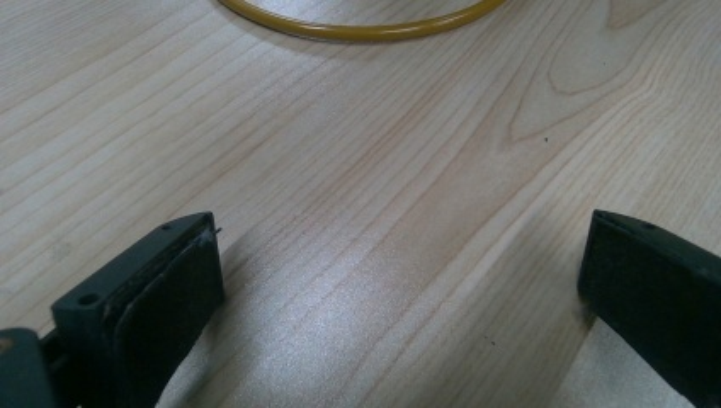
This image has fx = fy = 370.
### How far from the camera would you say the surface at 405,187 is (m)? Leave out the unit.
0.110

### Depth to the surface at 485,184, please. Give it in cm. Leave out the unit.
11.0

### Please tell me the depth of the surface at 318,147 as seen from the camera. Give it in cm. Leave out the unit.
11.7

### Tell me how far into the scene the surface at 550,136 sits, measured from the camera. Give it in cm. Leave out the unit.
11.8

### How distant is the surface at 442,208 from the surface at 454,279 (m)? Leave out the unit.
0.021

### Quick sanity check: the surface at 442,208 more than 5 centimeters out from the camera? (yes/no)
Yes.

